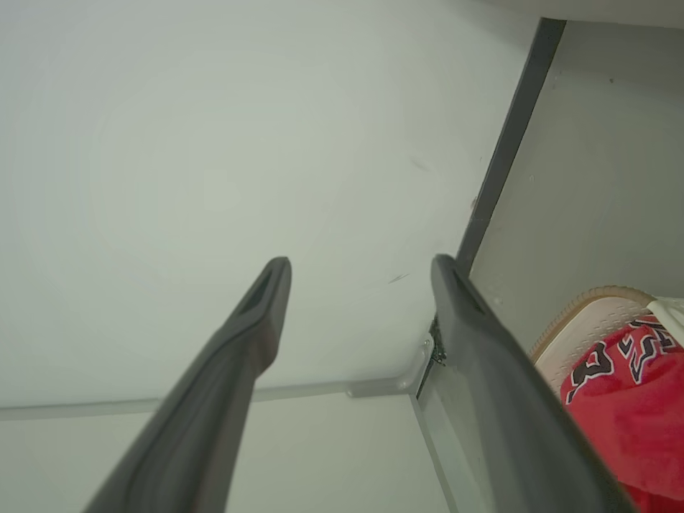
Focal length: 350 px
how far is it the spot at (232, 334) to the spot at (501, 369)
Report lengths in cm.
5.8 centimetres
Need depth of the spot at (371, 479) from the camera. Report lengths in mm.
757 millimetres
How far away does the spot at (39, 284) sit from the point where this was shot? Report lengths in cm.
60.4 centimetres
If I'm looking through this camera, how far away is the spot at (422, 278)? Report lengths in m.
0.782 metres
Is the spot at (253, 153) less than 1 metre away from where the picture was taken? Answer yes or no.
Yes
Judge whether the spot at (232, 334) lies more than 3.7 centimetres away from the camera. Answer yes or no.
Yes
